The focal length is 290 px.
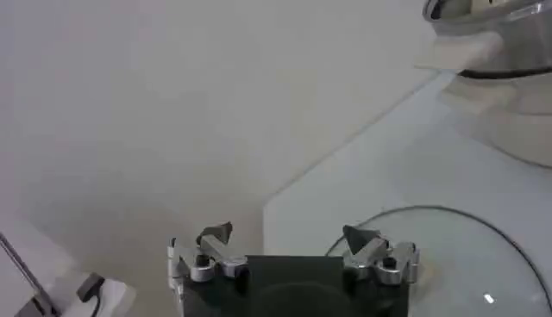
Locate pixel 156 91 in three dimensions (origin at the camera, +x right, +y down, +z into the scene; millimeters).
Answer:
(-265, -152, 640)

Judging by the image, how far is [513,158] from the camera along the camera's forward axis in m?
0.374

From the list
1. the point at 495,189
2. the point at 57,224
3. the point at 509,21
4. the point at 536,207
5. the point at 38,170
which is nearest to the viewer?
the point at 509,21

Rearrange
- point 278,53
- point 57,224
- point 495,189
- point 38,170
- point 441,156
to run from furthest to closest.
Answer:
1. point 57,224
2. point 38,170
3. point 278,53
4. point 441,156
5. point 495,189

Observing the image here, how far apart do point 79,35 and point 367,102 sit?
2.105 feet

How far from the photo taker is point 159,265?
0.866 metres

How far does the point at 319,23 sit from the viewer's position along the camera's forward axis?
1.951 feet

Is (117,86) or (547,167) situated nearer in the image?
(547,167)

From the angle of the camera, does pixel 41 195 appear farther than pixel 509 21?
Yes

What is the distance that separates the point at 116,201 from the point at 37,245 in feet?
0.945

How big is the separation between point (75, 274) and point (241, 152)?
53.0 centimetres

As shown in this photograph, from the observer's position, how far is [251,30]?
594 millimetres

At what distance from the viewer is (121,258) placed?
0.846 m

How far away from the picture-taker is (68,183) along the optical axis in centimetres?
73.0

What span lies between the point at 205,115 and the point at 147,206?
1.019ft

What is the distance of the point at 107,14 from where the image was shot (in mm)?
569

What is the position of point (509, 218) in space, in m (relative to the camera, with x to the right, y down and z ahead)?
(0.270, 0.068, 0.324)

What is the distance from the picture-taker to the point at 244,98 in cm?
65.6

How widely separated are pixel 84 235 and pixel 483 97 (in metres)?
0.955

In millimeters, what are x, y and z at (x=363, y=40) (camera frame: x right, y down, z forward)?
(194, -257, 613)

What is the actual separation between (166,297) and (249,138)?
0.627 m

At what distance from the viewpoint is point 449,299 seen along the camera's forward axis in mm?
302

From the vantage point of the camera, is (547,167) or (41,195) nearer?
(547,167)
